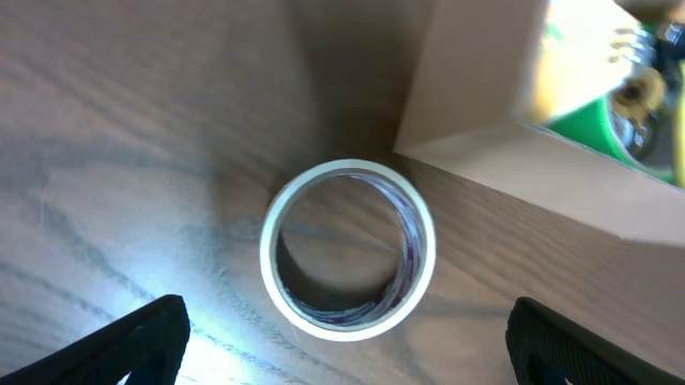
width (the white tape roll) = 8.8 centimeters
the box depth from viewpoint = 13.3 centimeters
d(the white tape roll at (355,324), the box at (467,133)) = 10.9 centimeters
